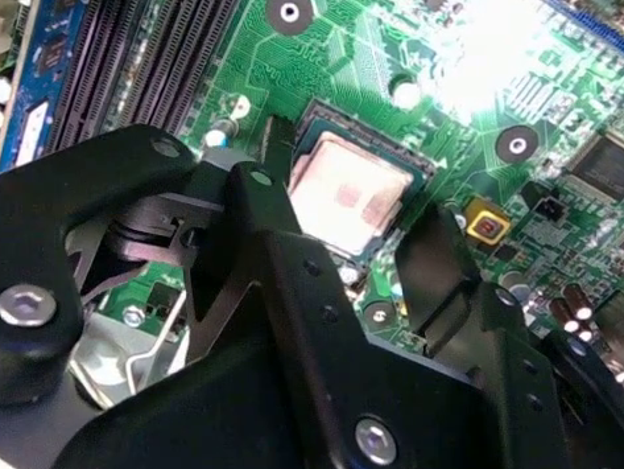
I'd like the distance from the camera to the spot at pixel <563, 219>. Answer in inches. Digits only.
5.9
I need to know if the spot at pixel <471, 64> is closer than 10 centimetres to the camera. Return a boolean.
False
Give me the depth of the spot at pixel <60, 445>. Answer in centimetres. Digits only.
6.4
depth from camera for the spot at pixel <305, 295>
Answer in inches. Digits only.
3.2
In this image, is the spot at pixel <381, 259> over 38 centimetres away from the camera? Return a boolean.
False
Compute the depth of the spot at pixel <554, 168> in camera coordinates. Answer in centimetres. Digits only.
15.5
